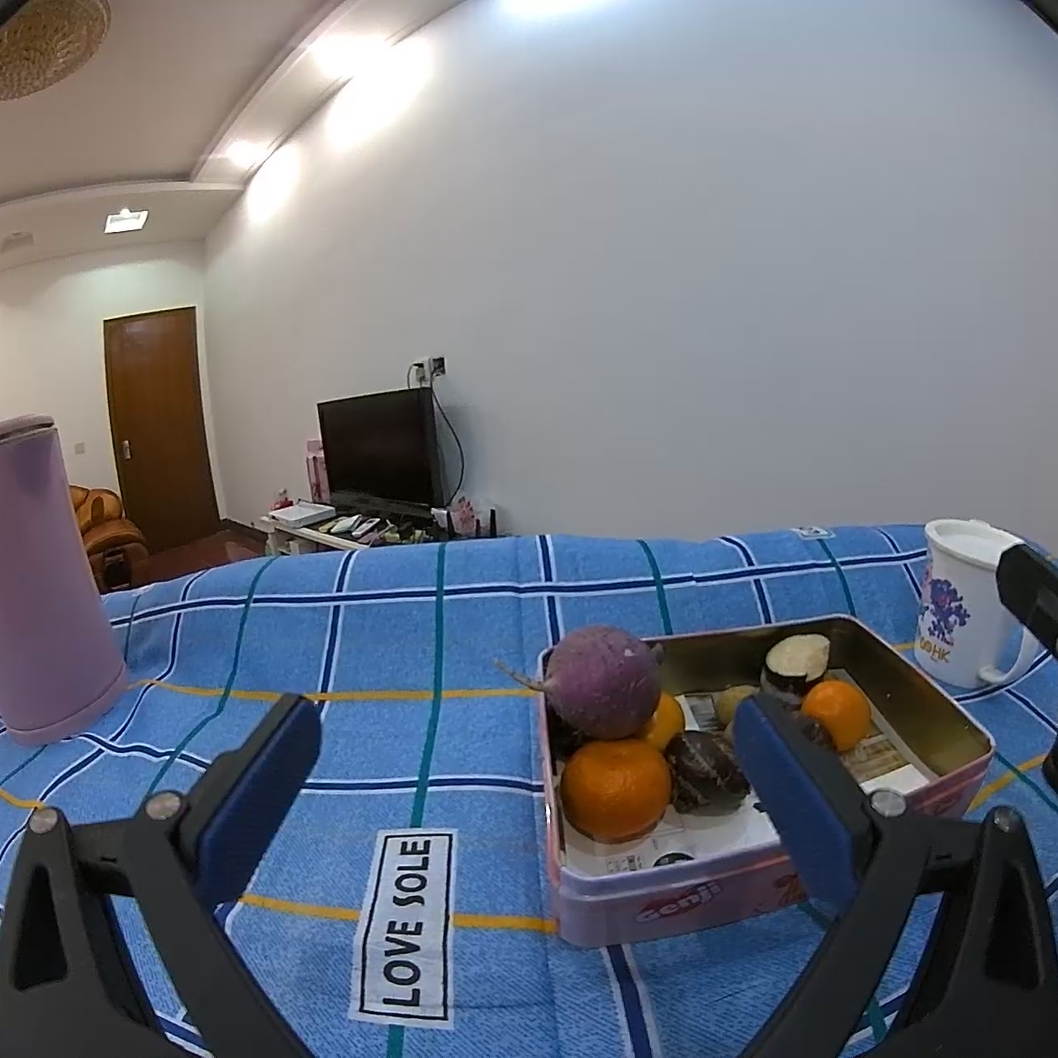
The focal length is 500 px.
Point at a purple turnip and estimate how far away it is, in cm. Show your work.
Location: (600, 677)
Edge pixels: (556, 713), (624, 631)
Span in pixels = sqrt((624 - 556)**2 + (713 - 631)**2) = 107 px
Real span ~ 4.5 cm
Depth = focal length * real span / span in pixels = 500 * 4.5 / 107 = 21.0 cm
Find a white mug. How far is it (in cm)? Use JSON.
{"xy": [947, 622], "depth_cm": 24.1}
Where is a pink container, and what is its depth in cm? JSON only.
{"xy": [722, 887], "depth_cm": 13.0}
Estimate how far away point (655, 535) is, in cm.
142.3
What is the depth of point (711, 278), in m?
1.081
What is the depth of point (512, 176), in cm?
132.0
